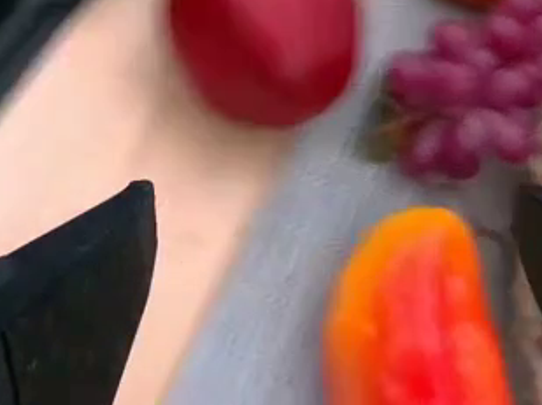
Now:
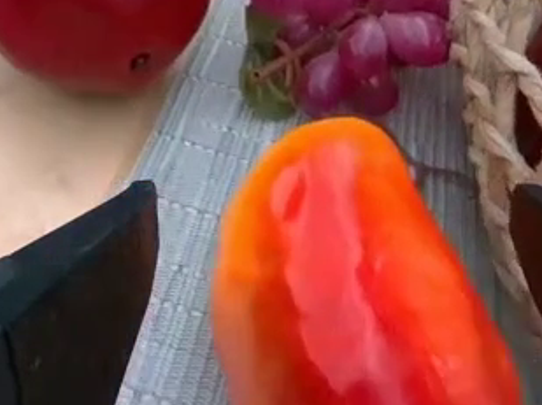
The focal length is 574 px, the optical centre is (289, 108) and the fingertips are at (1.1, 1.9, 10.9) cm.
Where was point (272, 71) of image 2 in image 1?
[387, 130]
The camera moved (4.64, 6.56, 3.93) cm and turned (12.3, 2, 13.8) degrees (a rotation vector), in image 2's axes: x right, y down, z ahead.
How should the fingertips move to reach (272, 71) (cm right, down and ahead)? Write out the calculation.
In image 1: (387, 130)
Lens distortion: small
With the camera's turn undone = (387, 130) rotated by (-12.3, -2, -13.8) degrees = (386, 232)
Disparity in y = 232 − 71 = 161 px
Pixels from centre = 232 − 108 = 124 px
Depth = (focal length × move down − pixels from centre × move ahead) ÷ disparity = (574 × 6.56 − 124 × 3.93) ÷ 161 = (3765.44 − 487.32) ÷ 161 = 3278.12 ÷ 161 = 20.4 cm
Right of the camera = (x − centre x) × depth ÷ focal length = (272 − 289) × 20.4 ÷ 574 = -0.6 cm
Down from the camera = (y − centre y) × depth ÷ focal length = (71 − 108) × 20.4 ÷ 574 = -1.3 cm
From the fingertips = (right, down, depth) − fingertips = (-0.6, -1.3, 20.4) − (1.1, 1.9, 10.9) = (-1.7, -3.2, 9.5) cm
Would the fingertips close on that exact spot? no
